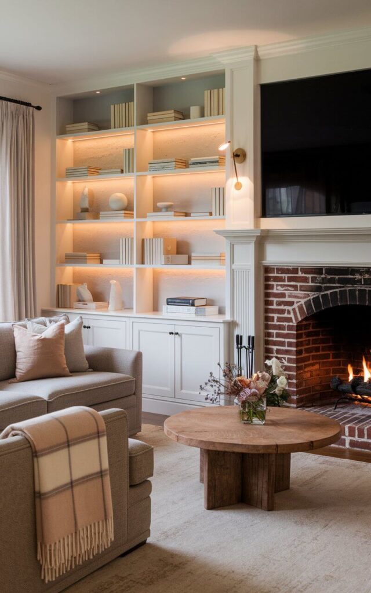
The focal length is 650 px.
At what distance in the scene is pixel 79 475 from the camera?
2.46m

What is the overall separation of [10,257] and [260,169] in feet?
7.63

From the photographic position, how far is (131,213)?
595cm

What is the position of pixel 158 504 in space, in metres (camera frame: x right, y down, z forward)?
(-0.15, 1.13, 3.52)

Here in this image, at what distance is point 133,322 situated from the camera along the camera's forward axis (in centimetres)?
566

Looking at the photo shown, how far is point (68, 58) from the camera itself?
5301mm

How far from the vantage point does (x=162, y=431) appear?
4922 millimetres

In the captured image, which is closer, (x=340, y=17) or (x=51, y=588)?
(x=51, y=588)

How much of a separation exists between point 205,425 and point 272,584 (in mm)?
1033

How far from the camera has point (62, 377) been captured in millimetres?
4516

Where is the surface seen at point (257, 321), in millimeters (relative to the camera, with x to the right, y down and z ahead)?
(566, 193, 5098)

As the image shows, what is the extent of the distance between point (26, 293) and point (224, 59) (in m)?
2.67

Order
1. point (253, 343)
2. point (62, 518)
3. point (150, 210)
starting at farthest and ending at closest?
point (150, 210), point (253, 343), point (62, 518)

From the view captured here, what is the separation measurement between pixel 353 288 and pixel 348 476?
54.6 inches

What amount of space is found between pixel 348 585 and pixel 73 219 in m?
4.56

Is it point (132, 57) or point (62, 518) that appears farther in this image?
point (132, 57)

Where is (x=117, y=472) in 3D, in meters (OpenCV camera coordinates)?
(-0.29, 0.75, 2.76)

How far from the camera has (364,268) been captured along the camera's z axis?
4.63 m

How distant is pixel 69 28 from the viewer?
459 centimetres

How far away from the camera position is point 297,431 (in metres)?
3.44

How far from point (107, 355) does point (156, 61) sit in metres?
2.48

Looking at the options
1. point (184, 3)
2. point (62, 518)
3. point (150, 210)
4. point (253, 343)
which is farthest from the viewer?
point (150, 210)
